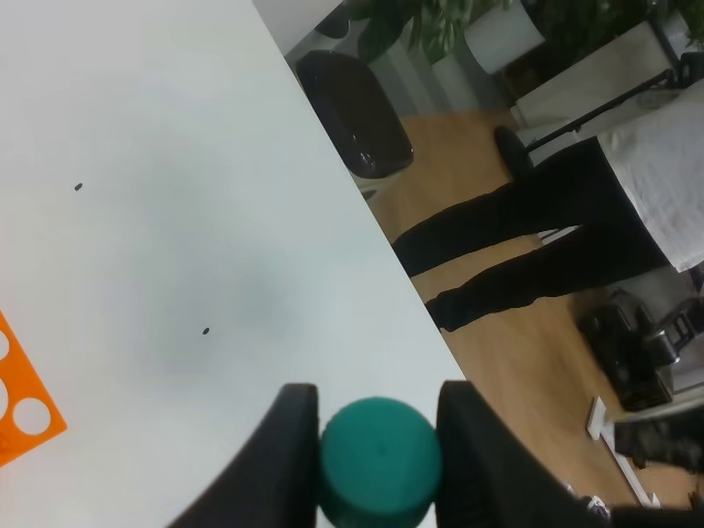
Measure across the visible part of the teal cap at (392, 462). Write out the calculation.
True size ~ 1.9 cm
Edges: (320, 462), (441, 462)
Size in pixels = 441 - 320 = 121 px
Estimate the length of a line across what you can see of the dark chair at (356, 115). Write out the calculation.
True size ~ 25.6 cm
Edges: (321, 50), (390, 175)
Size in pixels = sqrt((390 - 321)**2 + (175 - 50)**2) = 143 px
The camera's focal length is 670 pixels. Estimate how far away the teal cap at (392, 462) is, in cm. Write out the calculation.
Depth = focal length * true size / size in pixels = 670 * 1.9 / 121 = 10.5 cm
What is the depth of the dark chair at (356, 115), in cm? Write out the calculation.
Depth = focal length * true size / size in pixels = 670 * 25.6 / 143 = 119.9 cm
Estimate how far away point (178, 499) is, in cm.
39.3
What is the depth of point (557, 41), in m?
3.107
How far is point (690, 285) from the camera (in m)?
3.359
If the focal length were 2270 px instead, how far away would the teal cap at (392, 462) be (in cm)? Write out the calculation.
Depth = focal length * true size / size in pixels = 2270 * 1.9 / 121 = 35.6 cm
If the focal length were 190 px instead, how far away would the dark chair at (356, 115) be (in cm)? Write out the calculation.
Depth = focal length * true size / size in pixels = 190 * 25.6 / 143 = 34.0 cm
